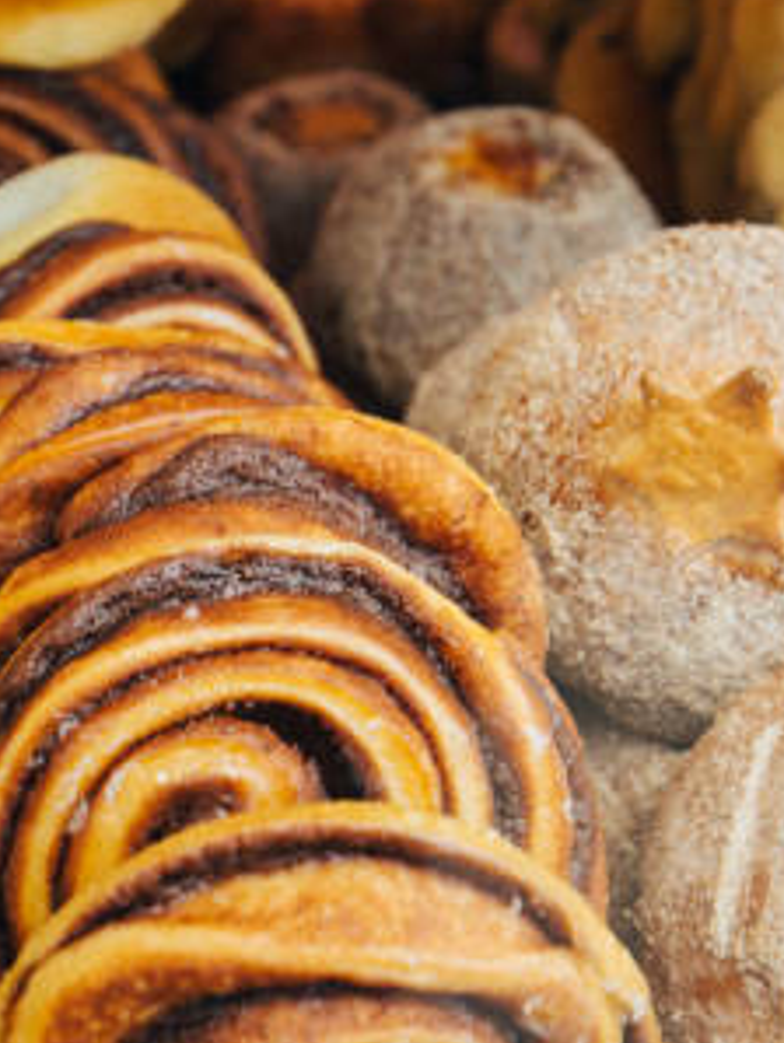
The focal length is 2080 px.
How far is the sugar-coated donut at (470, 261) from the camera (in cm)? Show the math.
Edges: (324, 360), (613, 154)
Physical size ≈ 8.6 cm
Apparent size = √((613 − 324)² + (360 − 154)²) = 355 px
Depth = focal length × physical size ÷ apparent size = 2080 × 8.6 ÷ 355 = 50.4 cm
